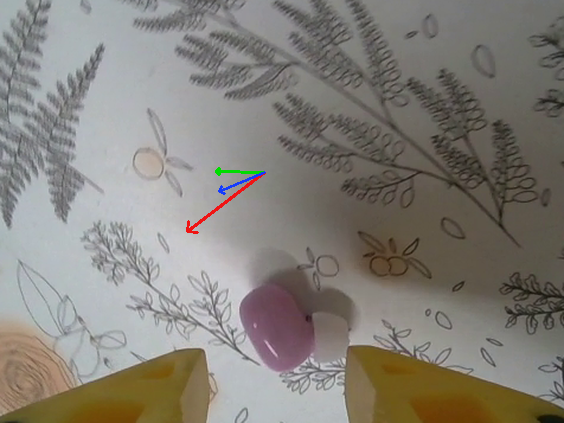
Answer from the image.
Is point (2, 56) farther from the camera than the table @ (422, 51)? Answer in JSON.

{"answer": true}

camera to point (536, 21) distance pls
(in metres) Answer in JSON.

{"answer_m": 0.091}

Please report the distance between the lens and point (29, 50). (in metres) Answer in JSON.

{"answer_m": 0.115}

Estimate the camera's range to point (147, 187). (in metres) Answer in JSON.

{"answer_m": 0.120}

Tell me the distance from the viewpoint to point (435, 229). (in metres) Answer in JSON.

{"answer_m": 0.107}

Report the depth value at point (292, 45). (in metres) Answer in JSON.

{"answer_m": 0.101}

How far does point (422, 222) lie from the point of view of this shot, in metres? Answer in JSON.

{"answer_m": 0.108}

